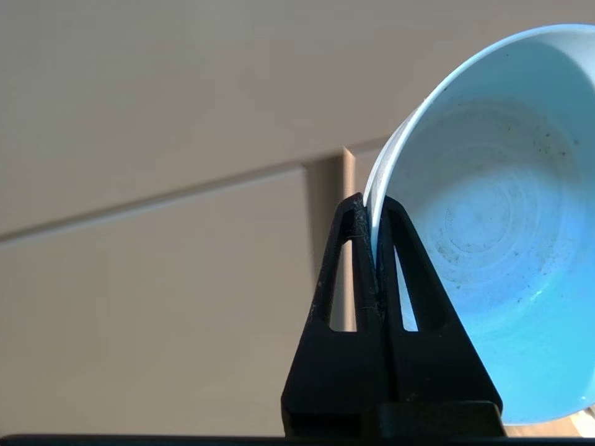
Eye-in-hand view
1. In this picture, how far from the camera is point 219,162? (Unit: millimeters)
239 millimeters
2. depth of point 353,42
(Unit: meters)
0.220 meters
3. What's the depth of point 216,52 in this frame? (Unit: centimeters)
20.1 centimeters
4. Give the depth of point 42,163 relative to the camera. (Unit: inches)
8.1 inches
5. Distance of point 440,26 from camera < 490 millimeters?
yes
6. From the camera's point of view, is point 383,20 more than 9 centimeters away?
yes
